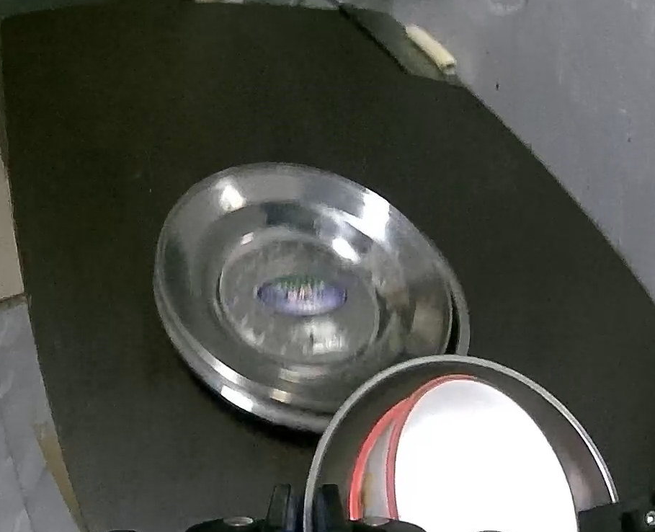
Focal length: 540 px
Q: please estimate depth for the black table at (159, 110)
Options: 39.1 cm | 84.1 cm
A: 39.1 cm
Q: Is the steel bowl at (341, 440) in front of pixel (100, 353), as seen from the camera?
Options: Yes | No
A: Yes
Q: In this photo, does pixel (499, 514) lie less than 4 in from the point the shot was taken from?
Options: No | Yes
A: No
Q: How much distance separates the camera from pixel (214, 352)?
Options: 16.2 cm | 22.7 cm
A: 22.7 cm
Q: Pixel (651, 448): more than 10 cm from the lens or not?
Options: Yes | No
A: Yes
